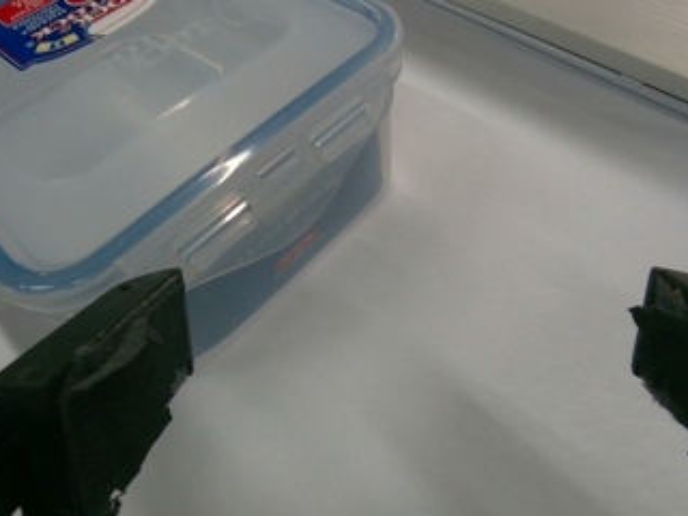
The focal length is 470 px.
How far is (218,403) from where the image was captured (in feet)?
0.490

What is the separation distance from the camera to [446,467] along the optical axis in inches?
5.13

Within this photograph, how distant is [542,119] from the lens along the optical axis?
0.649 feet

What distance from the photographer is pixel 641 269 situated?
6.08 inches

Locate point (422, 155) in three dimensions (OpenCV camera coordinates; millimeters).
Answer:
(33, -43, 195)

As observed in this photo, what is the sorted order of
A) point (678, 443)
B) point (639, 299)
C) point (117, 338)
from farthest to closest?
point (639, 299) > point (678, 443) > point (117, 338)

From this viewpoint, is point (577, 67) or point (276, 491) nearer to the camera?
point (276, 491)

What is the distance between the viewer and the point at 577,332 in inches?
5.75

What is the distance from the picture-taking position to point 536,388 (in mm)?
139

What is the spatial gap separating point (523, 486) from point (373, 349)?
0.192 ft

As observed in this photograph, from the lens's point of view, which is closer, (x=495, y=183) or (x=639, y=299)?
(x=639, y=299)

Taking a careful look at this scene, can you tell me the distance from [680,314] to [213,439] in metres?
0.126

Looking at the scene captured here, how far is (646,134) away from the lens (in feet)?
0.612

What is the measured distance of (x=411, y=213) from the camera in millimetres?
180

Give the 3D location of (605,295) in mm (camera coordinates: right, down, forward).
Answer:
(88, 13, 151)

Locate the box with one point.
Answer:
(134, 140)

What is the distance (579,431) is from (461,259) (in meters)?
0.067

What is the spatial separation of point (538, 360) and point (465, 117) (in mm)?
113
